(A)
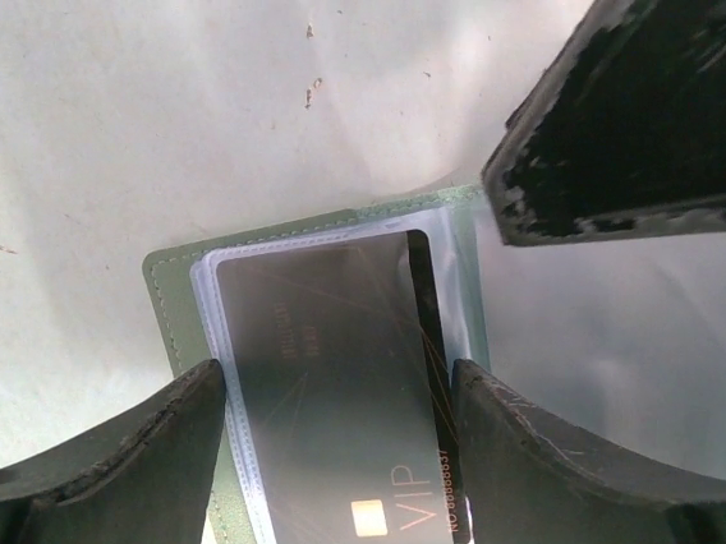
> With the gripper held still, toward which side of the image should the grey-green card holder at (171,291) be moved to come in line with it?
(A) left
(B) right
(B) right
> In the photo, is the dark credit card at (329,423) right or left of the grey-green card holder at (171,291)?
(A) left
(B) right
(B) right
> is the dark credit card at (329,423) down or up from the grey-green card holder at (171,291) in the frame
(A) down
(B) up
(A) down
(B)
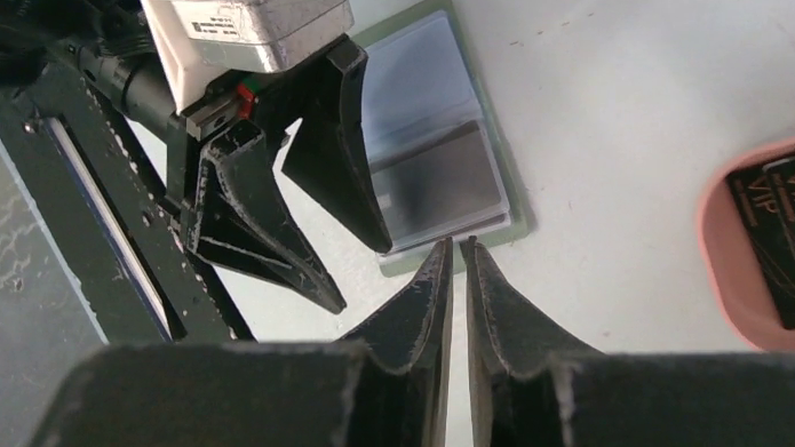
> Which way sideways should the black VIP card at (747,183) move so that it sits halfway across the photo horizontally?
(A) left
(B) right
(A) left
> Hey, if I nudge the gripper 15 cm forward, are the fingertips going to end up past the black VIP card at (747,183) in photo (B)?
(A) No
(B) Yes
(B) Yes
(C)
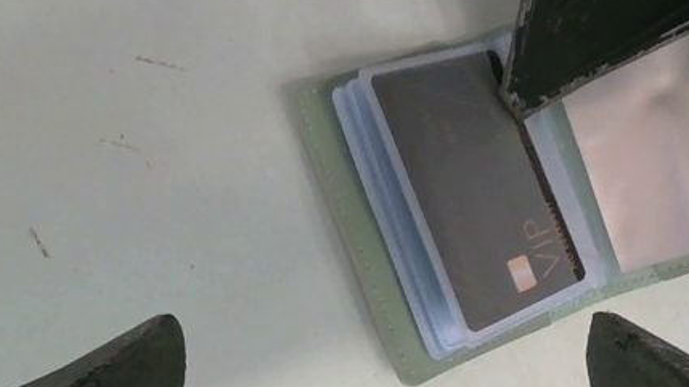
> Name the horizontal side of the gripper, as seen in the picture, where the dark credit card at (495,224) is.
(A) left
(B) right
(B) right
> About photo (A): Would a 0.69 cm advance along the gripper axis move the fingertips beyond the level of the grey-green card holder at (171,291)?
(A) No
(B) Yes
(A) No
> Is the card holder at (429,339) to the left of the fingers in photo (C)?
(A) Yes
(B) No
(B) No
